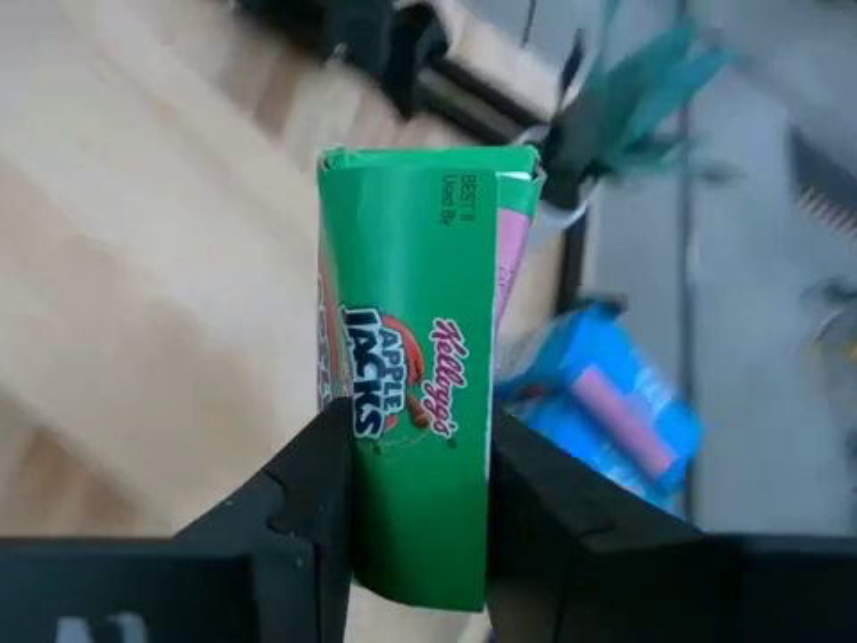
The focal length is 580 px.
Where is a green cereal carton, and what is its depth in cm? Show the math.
Position in the image: (420, 206)
Opposite edges: (429, 150), (429, 606)
Size in the image = 606 − 150 = 456 px
Actual size ≈ 6.8 cm
Depth = focal length × actual size / size in the image = 580 × 6.8 / 456 = 8.6 cm
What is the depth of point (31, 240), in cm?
26.2
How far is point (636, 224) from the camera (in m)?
2.266
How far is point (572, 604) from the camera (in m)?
0.061
